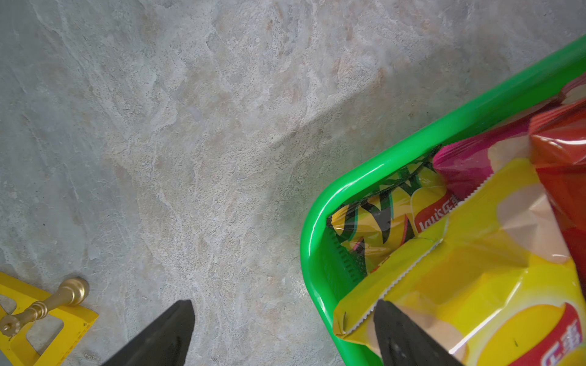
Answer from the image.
(1) Which is closest to the gripper fingers — the green basket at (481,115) or the yellow bag at (481,280)?
Solution: It's the yellow bag.
